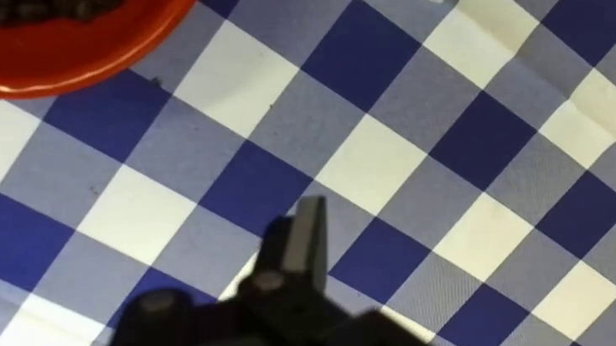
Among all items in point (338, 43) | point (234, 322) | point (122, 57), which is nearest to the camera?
point (234, 322)

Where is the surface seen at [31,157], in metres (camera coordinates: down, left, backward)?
(-0.008, 0.128, -0.305)

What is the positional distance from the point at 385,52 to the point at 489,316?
0.180 metres

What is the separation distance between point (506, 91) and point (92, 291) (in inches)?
9.44

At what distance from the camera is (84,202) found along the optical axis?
31.6cm

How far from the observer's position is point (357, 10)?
28.6cm

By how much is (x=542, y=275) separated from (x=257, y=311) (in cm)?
29.4

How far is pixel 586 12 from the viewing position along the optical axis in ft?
0.964

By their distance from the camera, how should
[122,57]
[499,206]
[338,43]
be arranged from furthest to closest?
[499,206] → [338,43] → [122,57]

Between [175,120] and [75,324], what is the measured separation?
5.09 inches

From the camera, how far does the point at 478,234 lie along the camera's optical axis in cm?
34.4

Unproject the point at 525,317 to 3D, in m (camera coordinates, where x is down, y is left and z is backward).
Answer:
(0.089, -0.134, -0.372)

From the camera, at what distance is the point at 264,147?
1.022 feet

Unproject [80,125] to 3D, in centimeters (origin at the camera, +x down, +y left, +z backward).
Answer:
(-2.3, 10.5, -30.0)

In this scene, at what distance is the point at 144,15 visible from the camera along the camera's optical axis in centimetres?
24.3

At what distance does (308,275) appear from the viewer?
0.122 metres

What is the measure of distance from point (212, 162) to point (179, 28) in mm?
67

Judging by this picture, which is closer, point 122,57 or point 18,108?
point 122,57

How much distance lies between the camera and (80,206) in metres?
0.317

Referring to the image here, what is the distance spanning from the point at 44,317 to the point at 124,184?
0.293 feet

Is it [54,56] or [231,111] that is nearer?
[54,56]

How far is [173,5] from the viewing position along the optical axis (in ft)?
0.746
